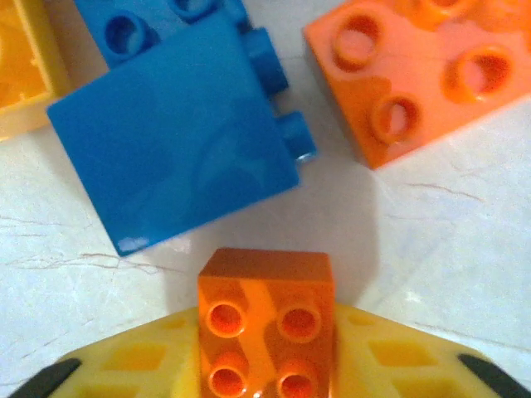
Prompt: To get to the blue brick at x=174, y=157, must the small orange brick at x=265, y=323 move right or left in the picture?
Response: Left

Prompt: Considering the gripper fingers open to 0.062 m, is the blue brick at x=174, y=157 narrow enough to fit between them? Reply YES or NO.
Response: YES

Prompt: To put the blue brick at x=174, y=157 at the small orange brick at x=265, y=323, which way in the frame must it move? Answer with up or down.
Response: Down

